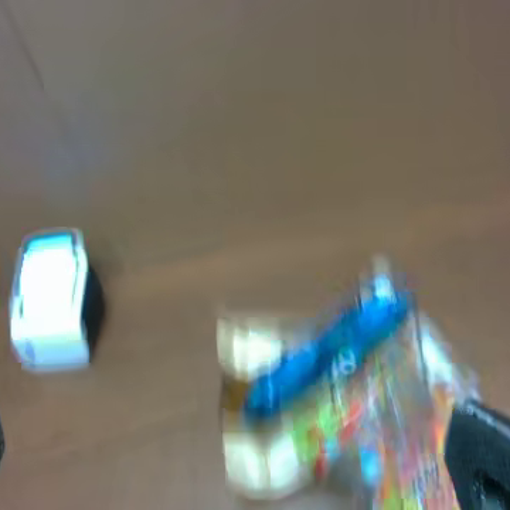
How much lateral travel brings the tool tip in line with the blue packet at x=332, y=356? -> 9.5 cm right, approximately.
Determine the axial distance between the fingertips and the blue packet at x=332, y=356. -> 25.8 cm from the fingertips.
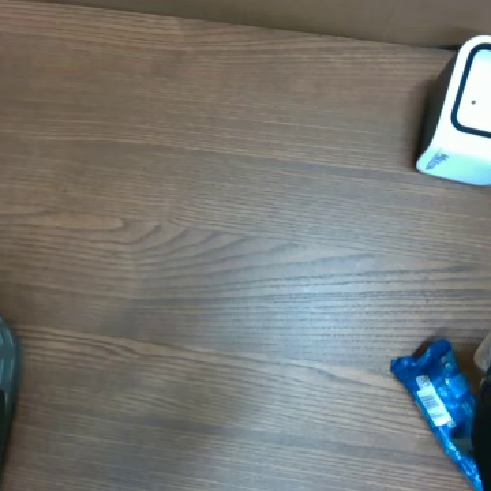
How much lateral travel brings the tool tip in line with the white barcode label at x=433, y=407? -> 18.6 cm right, approximately.
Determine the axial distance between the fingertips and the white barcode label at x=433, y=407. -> 23.2 cm from the fingertips.
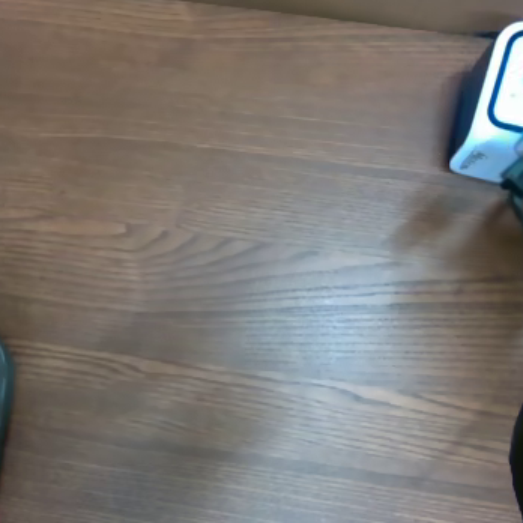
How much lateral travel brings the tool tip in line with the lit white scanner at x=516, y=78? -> 23.3 cm right, approximately.
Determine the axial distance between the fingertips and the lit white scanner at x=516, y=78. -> 37.6 cm from the fingertips.
